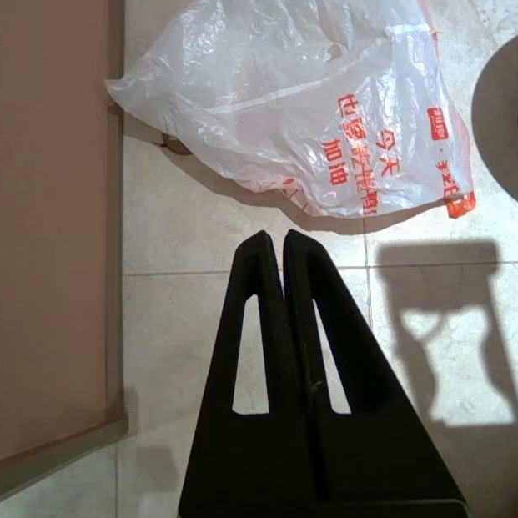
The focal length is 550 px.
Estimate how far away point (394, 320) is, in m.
0.658
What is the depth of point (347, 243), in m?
0.677
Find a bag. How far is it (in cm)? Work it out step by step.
Position in the image: (286, 76)
Edge pixels: (109, 92), (445, 92)
Size in pixels = 445 − 109 = 336 px
Real size ≈ 37.7 cm
Distance = focal length × real size ÷ size in pixels = 550 × 37.7 ÷ 336 = 61.7 cm
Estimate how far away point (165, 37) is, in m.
0.659
